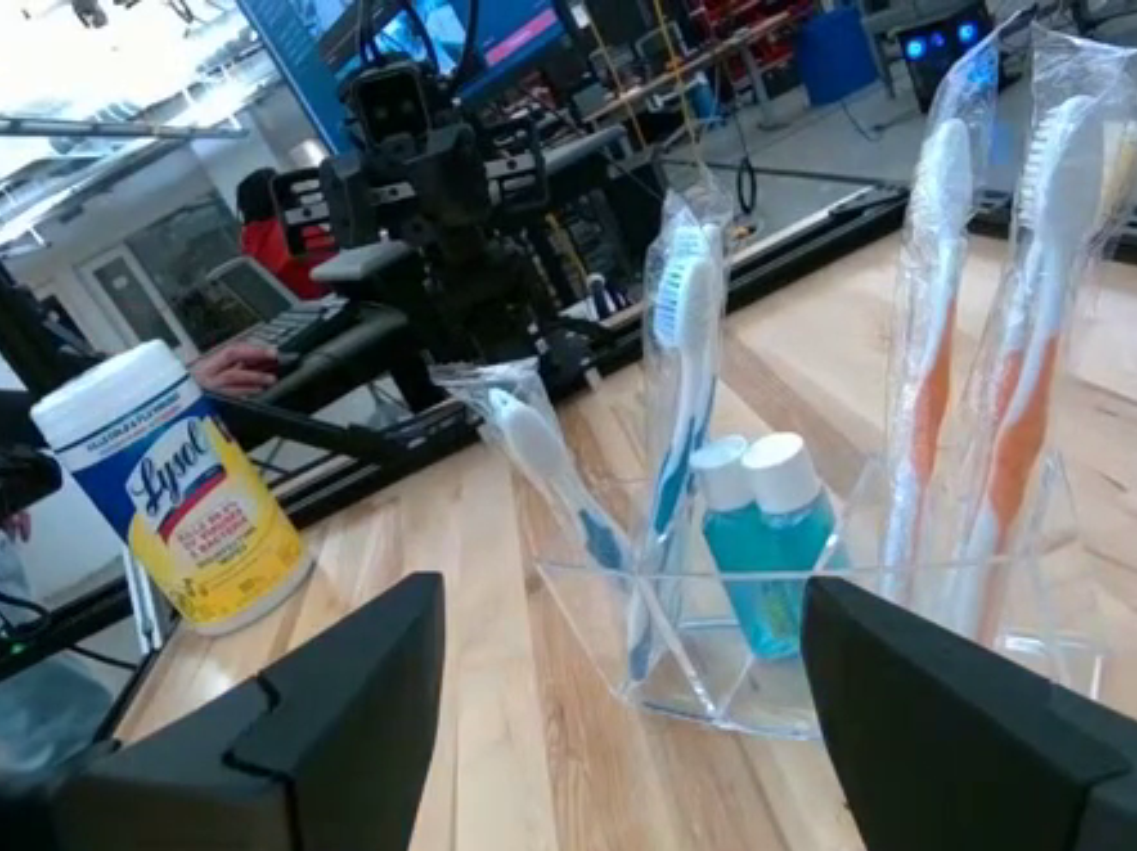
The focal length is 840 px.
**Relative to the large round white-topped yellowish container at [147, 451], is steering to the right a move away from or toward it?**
away from

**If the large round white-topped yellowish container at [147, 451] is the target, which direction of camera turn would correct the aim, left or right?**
left

